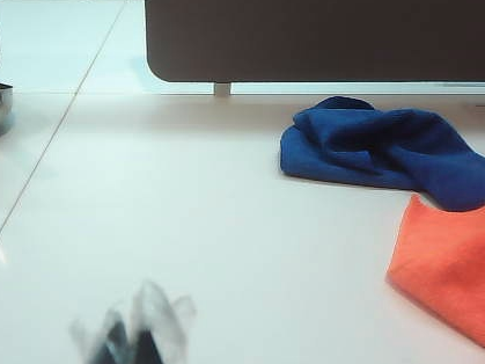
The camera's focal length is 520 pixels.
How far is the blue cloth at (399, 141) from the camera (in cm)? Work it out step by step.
Actual size ≈ 7.9 cm
Edges: (389, 188), (407, 109)
Size in pixels = √((407 - 389)² + (188 - 109)²) = 81 px
Depth = focal length × actual size / size in pixels = 520 × 7.9 / 81 = 50.7 cm
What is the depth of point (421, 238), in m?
0.41
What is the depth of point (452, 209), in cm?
44.1
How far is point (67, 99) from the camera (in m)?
0.71
